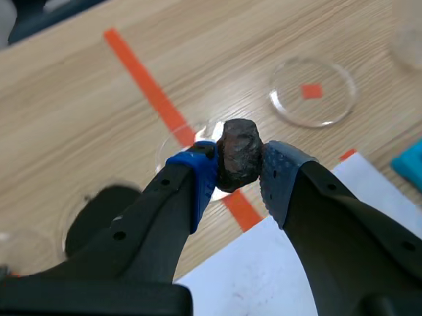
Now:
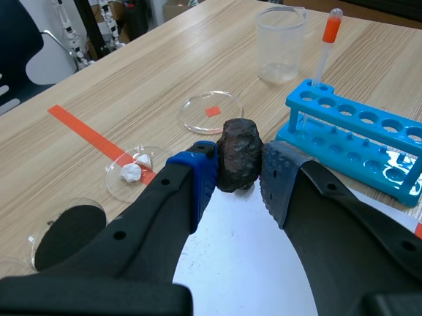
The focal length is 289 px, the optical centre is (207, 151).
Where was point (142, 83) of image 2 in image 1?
[224, 20]
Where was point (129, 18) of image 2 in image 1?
out of view
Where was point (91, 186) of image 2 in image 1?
[139, 162]
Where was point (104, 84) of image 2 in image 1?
[174, 11]
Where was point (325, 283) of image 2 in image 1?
on the gripper
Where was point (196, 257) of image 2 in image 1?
[253, 306]
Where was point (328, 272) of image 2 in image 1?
on the gripper
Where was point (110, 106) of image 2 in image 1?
[178, 47]
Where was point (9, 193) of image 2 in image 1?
[46, 142]
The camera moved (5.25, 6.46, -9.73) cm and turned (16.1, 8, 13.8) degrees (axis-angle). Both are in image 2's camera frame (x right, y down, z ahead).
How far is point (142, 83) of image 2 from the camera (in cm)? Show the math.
Same point in image 1: (224, 20)
Lens distortion: small
With the camera's turn undone = (224, 20) rotated by (-16.1, -8, -13.8) degrees = (164, 112)
Disparity in y = 112 - 83 = 29 px
Pixels from centre = 112 - 151 = -39 px
Depth = (focal length × move down - pixels from centre × move ahead) / disparity = (289 × 6.46 - (-39) × (-9.73)) / 29 = (1866.94 - 379.47) / 29 = 1487.47 / 29 = 51.3 cm
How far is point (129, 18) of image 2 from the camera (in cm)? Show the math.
Same point in image 1: out of view, so can't triangulate
Depth by eye ≈ 215.5 cm
